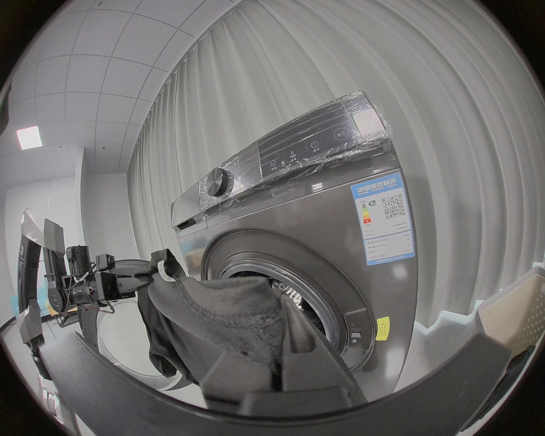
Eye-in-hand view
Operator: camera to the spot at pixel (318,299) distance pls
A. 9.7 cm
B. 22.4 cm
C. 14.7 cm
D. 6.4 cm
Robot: B
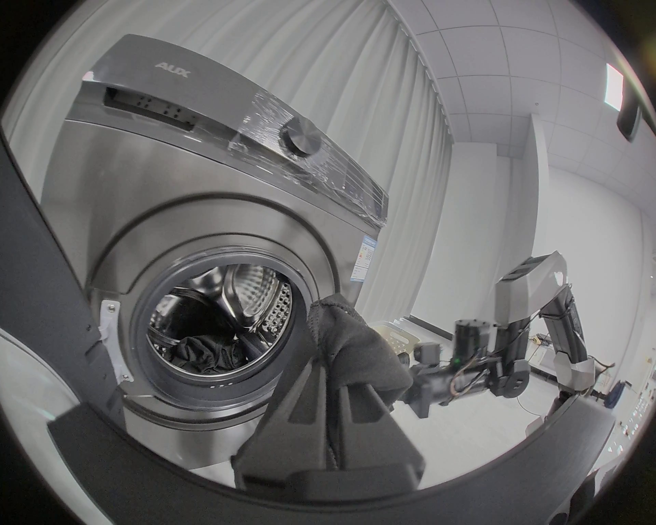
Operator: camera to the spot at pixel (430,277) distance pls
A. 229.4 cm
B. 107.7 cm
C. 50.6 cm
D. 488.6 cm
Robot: A
